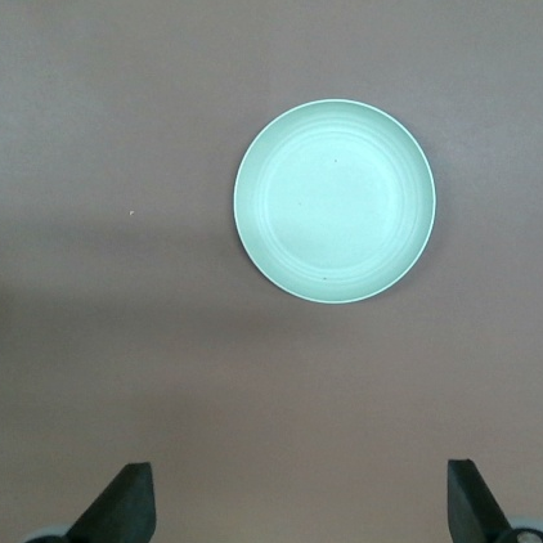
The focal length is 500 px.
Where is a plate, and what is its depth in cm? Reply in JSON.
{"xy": [335, 197], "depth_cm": 58.2}
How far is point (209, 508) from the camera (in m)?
0.663
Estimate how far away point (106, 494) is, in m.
0.129
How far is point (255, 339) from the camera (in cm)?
61.8
